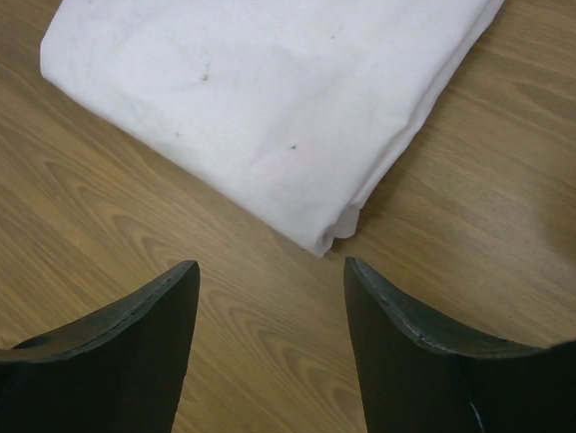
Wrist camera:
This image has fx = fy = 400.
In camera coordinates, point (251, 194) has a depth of 23.3 cm.
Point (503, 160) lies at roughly 21.8 cm from the camera.
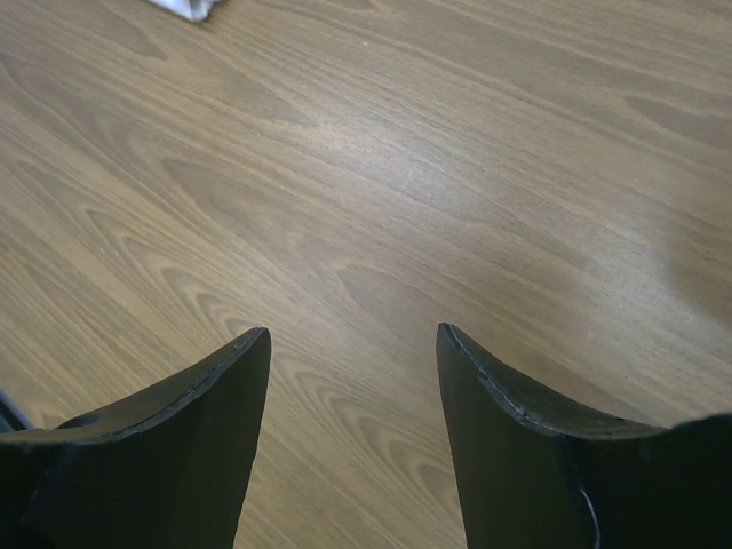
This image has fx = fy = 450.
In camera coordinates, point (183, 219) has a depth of 30.7 cm.
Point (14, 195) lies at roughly 37.9 cm from the camera.
